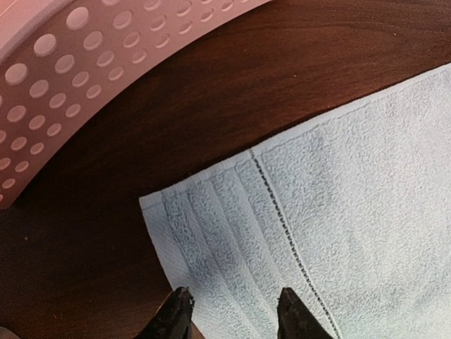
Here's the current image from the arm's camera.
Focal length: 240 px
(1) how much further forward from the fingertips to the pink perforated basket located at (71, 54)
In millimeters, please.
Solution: 20 millimeters
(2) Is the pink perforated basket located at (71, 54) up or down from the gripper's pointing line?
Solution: up
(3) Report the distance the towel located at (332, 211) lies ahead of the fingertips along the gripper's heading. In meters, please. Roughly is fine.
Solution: 0.05 meters
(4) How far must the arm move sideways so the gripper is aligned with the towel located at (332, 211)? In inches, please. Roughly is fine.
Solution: right by 2 inches
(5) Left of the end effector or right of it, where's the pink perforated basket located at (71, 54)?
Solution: left
